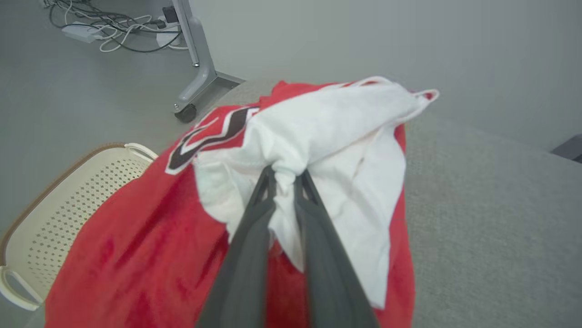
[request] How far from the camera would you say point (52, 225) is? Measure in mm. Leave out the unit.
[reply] 419
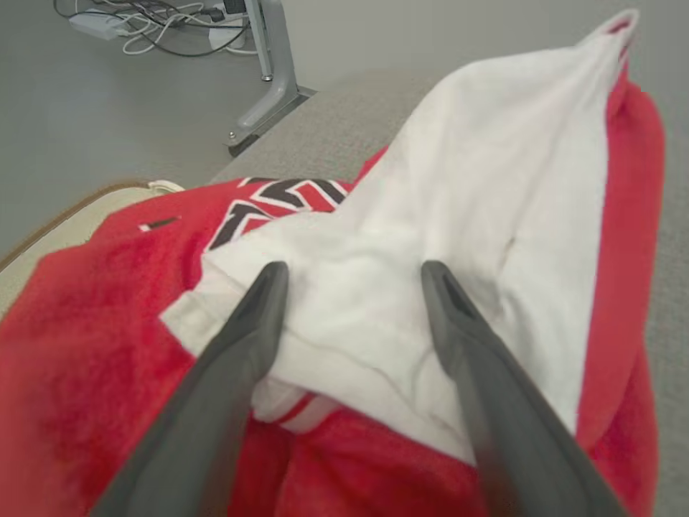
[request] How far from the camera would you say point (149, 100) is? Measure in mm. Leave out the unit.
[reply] 895
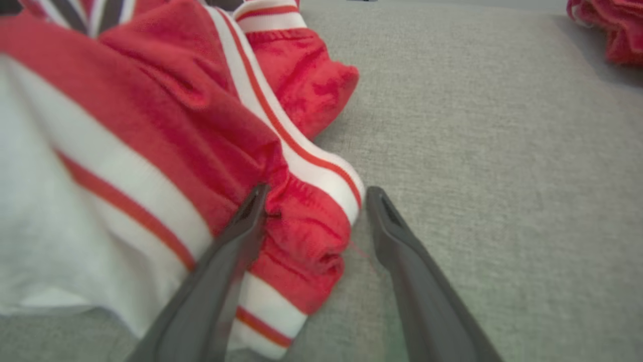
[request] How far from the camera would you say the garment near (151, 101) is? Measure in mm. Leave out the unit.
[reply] 70
